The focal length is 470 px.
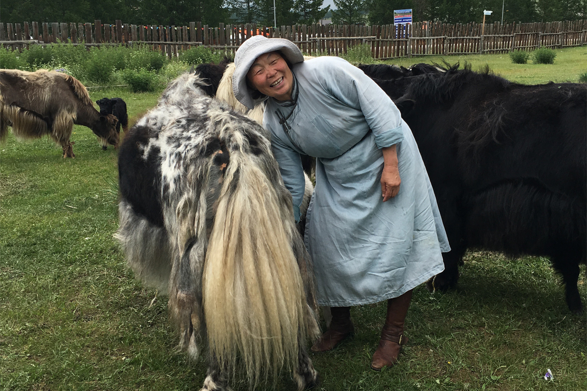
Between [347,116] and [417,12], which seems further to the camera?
[417,12]

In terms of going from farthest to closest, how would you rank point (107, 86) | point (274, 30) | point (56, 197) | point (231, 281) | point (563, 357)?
point (274, 30), point (107, 86), point (56, 197), point (563, 357), point (231, 281)

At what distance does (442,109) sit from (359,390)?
5.93ft

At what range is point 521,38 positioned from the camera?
2670cm

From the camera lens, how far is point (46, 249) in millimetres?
4051

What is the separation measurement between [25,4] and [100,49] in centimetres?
1808

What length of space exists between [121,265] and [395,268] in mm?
2447

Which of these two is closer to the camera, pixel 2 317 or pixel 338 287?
pixel 338 287

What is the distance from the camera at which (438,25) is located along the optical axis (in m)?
22.7

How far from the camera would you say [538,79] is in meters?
12.5

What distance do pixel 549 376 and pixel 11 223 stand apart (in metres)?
4.71

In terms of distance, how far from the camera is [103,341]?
2781mm

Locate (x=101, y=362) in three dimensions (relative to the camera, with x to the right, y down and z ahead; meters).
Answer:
(-1.07, 0.92, 2.58)

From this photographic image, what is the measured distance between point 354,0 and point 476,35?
50.9 feet

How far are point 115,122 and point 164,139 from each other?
6.47 m

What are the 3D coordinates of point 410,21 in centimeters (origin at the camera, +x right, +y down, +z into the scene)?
(451, -669, 1792)

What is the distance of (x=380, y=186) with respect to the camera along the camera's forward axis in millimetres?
2232

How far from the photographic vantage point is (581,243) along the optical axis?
2.52 meters

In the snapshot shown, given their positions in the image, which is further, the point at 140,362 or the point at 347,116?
the point at 140,362

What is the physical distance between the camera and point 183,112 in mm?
2334

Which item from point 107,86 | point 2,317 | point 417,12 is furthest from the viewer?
point 417,12

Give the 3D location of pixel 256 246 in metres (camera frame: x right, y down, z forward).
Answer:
(-0.14, 0.19, 1.76)

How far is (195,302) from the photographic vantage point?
73.9 inches
